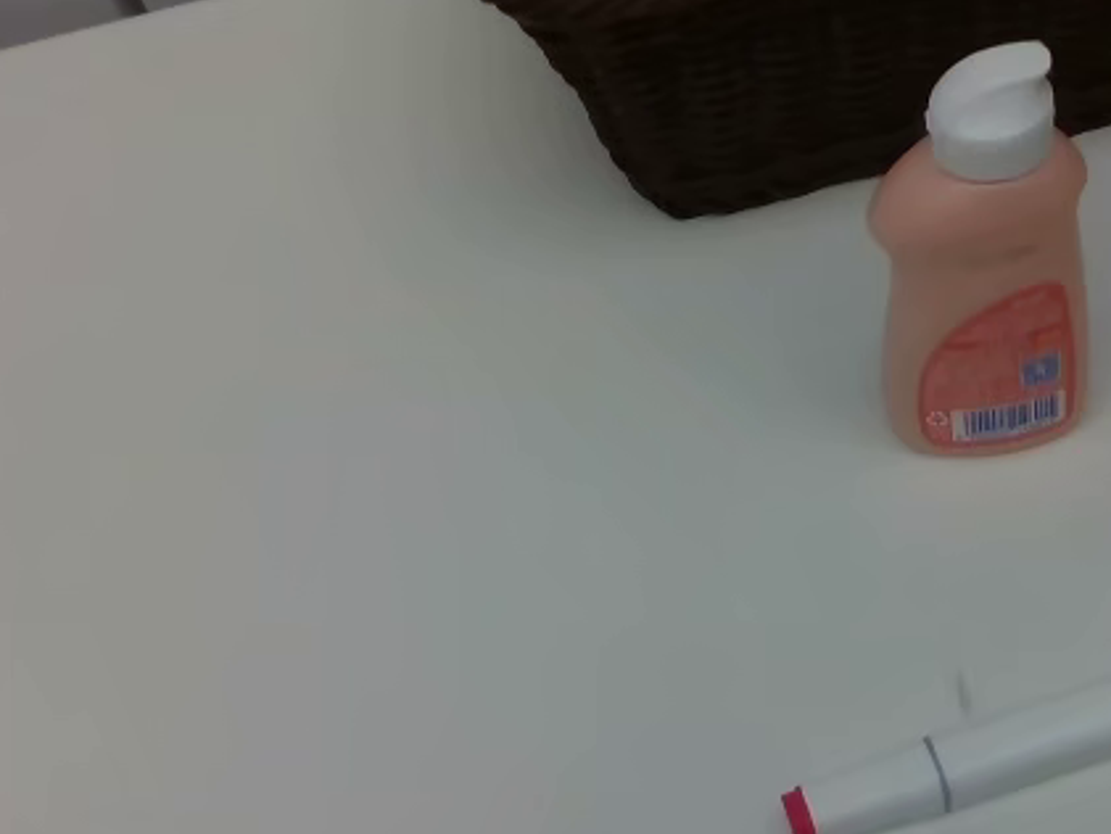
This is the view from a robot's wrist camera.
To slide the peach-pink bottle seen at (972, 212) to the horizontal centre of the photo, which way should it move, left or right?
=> left
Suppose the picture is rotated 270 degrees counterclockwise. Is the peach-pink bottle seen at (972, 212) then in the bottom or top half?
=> bottom
